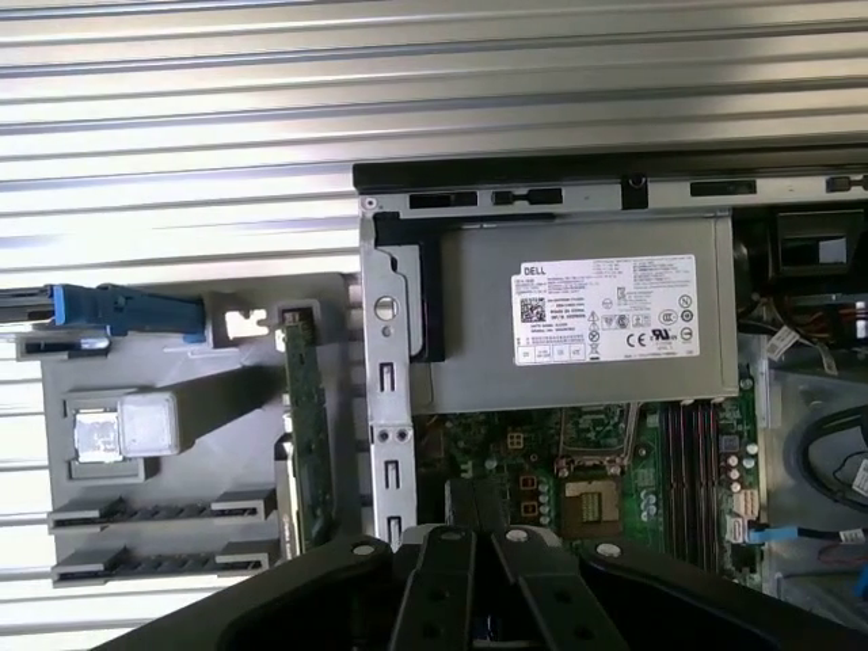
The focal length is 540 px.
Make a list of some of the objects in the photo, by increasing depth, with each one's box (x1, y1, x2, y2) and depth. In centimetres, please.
- blue plastic connector: [49, 285, 206, 343], 24.7 cm
- green circuit board: [282, 308, 334, 551], 32.3 cm
- blue plastic connector: [746, 526, 799, 544], 35.3 cm
- green motherboard: [415, 369, 761, 587], 36.3 cm

